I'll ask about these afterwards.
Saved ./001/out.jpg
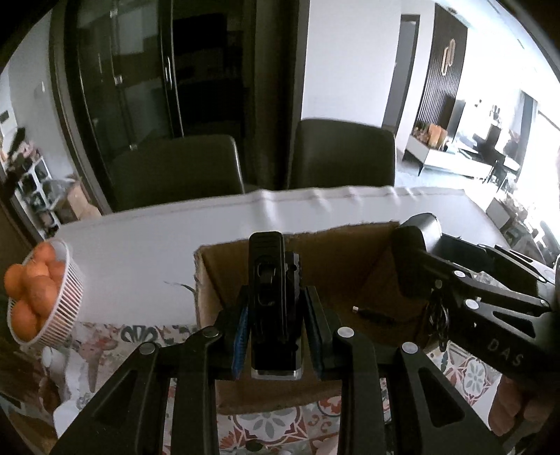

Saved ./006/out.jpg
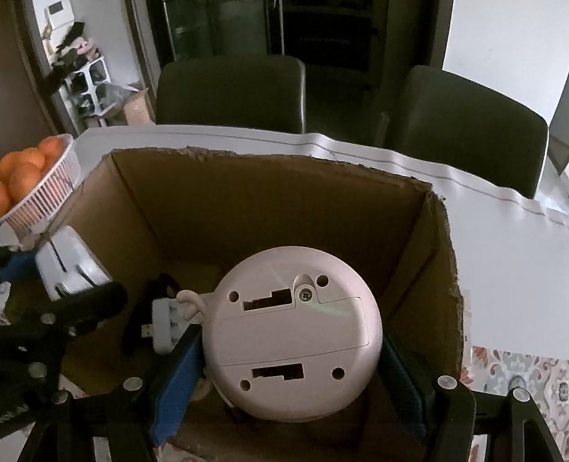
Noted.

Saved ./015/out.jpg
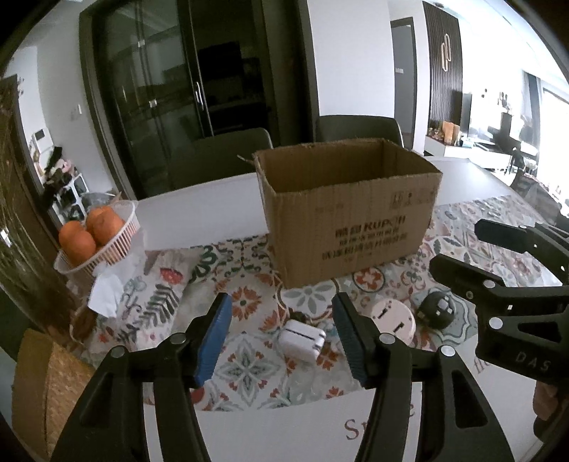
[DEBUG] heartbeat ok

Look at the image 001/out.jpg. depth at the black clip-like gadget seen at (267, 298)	9.5 centimeters
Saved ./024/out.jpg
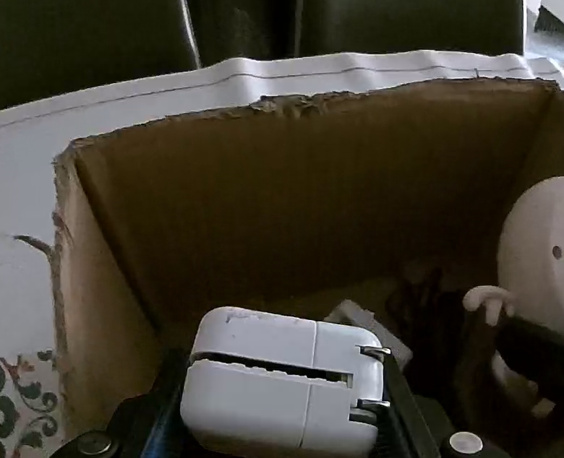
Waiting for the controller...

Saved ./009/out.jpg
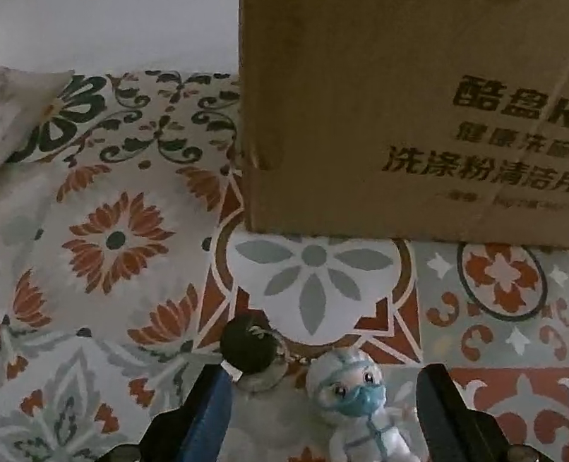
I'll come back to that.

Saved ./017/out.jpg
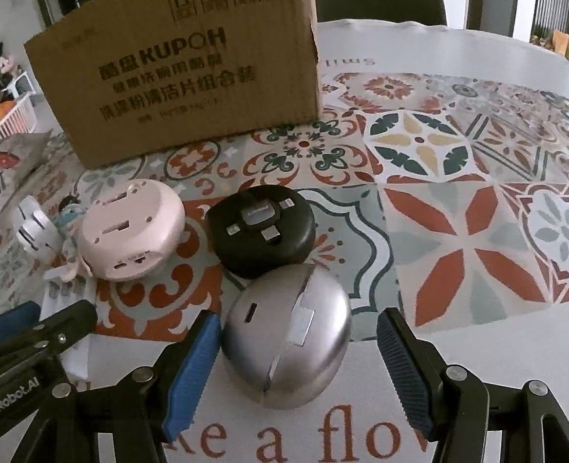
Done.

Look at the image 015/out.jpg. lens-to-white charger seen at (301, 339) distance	20.1 centimeters
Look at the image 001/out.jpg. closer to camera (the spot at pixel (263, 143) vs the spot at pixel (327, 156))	the spot at pixel (327, 156)
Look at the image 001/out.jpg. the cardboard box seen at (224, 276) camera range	21.3 centimeters
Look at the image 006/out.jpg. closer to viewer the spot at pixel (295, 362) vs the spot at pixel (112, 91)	the spot at pixel (295, 362)
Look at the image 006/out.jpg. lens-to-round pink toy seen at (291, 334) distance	9.1 centimeters
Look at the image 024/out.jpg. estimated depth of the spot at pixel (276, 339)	9.4 centimeters
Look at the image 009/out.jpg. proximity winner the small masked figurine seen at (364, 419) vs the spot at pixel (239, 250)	the small masked figurine seen at (364, 419)
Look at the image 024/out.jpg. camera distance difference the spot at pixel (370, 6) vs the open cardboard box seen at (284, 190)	40.6 centimeters
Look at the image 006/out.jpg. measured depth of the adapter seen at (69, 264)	10.5 centimeters
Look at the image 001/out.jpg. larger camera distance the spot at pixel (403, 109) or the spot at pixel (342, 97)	the spot at pixel (403, 109)
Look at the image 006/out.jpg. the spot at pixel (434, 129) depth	51.2 centimeters
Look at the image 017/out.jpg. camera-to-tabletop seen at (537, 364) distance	9.8 centimeters
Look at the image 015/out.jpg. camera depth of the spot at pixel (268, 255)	35.7 centimeters
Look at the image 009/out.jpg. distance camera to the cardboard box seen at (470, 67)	11.7 centimeters
